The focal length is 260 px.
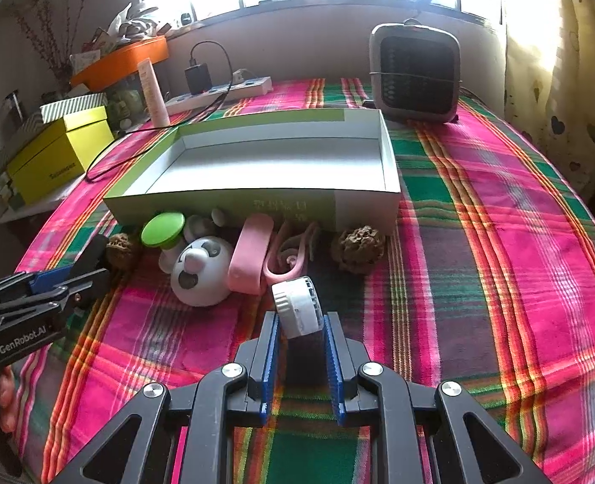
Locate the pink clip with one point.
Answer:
[250,254]

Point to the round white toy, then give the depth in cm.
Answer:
(201, 276), 13.8 cm

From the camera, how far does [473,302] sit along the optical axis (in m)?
0.122

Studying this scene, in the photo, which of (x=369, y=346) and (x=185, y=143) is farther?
(x=185, y=143)

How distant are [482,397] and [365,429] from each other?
6.1cm

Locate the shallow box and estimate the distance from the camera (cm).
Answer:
(225,207), 16.6 cm

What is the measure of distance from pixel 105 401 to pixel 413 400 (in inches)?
6.40

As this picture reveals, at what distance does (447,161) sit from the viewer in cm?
22.1

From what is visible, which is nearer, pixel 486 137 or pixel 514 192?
pixel 514 192

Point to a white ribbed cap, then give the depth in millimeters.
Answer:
(297,306), 111 millimeters

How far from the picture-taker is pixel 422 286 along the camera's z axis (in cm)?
13.6

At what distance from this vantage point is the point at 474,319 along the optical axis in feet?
0.377

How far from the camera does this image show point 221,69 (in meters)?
0.570

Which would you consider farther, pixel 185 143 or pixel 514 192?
pixel 185 143

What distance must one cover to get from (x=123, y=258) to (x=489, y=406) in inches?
9.79

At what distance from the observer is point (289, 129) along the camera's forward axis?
268mm

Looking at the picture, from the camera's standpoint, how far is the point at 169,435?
0.180 feet

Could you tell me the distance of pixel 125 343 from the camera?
12.9cm

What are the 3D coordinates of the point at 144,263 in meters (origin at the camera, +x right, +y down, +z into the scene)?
(-0.117, 0.015, 0.175)

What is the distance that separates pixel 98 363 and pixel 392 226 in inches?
8.35

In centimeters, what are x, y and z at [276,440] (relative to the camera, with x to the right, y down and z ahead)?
(-0.9, 8.6, 9.0)
